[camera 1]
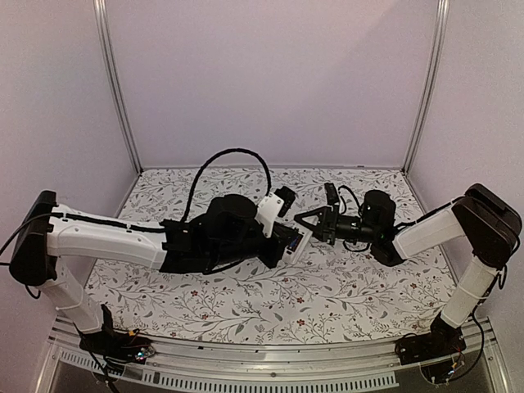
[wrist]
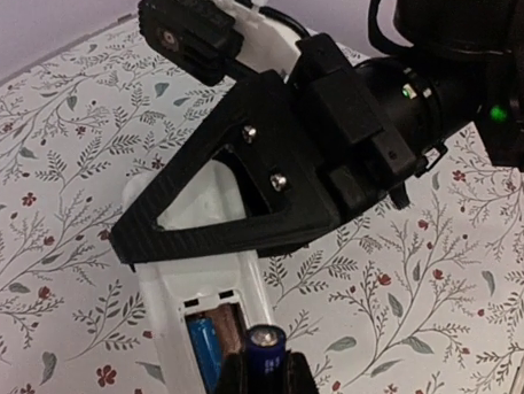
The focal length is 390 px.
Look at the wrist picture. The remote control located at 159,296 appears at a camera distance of 13.9 centimeters.
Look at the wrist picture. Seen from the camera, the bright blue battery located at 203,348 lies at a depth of 13.8 centimeters.
